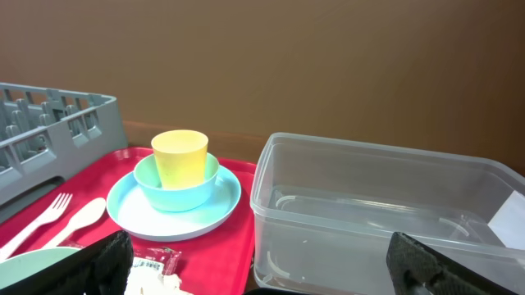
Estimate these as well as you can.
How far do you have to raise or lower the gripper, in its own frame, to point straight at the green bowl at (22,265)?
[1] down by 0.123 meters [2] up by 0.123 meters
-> [1]
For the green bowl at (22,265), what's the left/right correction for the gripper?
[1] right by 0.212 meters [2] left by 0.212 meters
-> [2]
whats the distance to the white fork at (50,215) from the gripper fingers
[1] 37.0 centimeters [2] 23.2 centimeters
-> [1]
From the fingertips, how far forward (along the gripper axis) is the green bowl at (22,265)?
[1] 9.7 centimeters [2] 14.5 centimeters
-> [1]
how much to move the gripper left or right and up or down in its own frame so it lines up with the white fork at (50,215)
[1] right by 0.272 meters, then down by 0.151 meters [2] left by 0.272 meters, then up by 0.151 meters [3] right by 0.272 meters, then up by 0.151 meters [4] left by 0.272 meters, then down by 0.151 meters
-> [4]
